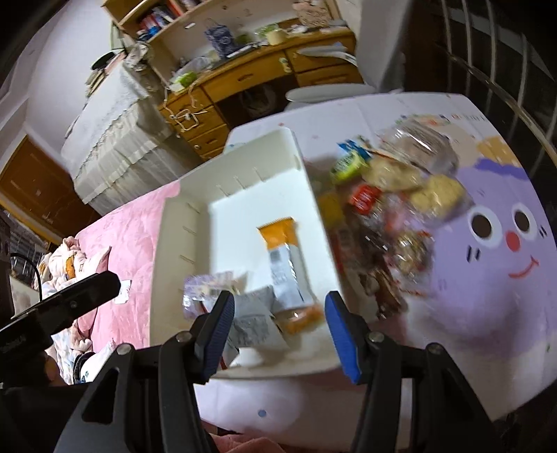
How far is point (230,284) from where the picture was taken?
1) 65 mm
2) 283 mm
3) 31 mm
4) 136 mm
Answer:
2) 283 mm
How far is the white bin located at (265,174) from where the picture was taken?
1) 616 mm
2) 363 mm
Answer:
2) 363 mm
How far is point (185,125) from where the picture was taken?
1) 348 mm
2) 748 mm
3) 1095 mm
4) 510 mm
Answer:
3) 1095 mm
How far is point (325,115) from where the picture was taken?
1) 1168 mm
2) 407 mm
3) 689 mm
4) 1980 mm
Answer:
2) 407 mm
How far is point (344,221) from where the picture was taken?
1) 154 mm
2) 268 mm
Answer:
2) 268 mm
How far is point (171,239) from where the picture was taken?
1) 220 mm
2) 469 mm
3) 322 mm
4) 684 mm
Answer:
3) 322 mm
